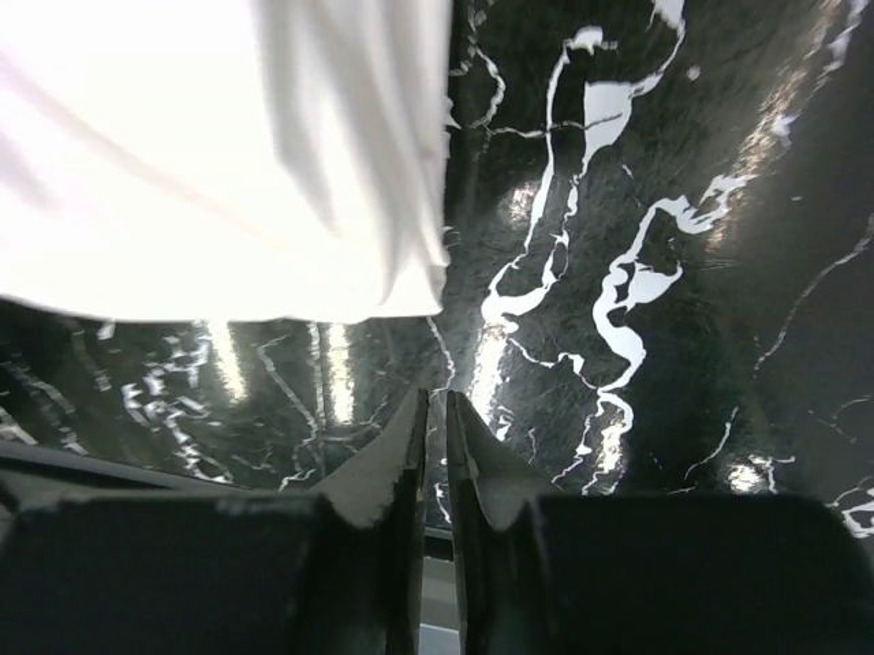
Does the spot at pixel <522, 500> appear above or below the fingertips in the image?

Below.

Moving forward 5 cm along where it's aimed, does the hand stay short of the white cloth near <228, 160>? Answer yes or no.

No.

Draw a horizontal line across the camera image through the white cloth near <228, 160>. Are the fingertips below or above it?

Below.

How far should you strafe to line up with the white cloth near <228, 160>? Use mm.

left 47

